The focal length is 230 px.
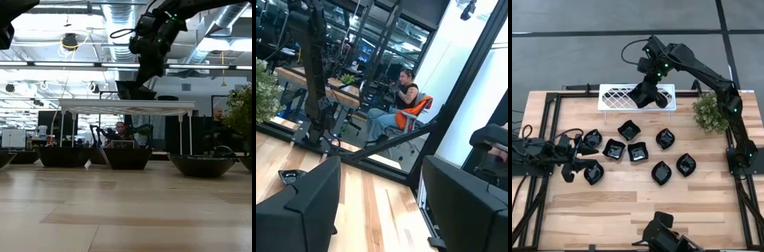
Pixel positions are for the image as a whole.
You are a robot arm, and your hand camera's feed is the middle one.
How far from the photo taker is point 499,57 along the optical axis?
3694mm

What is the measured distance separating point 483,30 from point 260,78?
0.641 metres

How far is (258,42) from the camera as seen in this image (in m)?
3.704

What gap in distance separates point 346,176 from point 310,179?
1.999 ft

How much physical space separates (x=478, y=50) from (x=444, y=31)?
4.016 meters

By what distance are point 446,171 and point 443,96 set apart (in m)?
4.496

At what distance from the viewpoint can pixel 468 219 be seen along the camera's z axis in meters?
0.072

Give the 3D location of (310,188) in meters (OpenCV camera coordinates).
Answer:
(-0.022, 0.020, 0.069)

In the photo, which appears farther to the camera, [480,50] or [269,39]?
[269,39]

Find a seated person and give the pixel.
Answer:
(399,94)

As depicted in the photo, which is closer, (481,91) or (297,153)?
(297,153)

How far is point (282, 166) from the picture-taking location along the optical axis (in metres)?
0.559

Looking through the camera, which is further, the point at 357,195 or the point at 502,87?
the point at 502,87

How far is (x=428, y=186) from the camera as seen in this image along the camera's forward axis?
0.100 m

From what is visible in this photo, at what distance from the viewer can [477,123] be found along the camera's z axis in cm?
371.9

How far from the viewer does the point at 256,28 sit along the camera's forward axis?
373.0cm

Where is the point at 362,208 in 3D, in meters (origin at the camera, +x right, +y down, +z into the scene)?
(-0.050, 0.201, 0.550)

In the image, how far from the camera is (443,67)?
14.221ft
